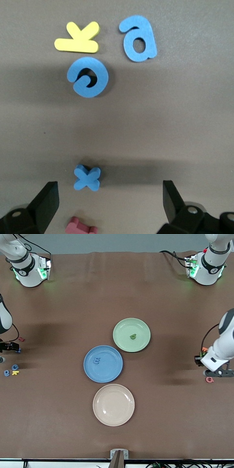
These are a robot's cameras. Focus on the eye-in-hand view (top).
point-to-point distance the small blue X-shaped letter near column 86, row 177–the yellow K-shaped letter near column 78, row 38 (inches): 4.8
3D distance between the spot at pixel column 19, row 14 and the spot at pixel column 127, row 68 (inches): 3.7
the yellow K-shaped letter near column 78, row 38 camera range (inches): 5.7
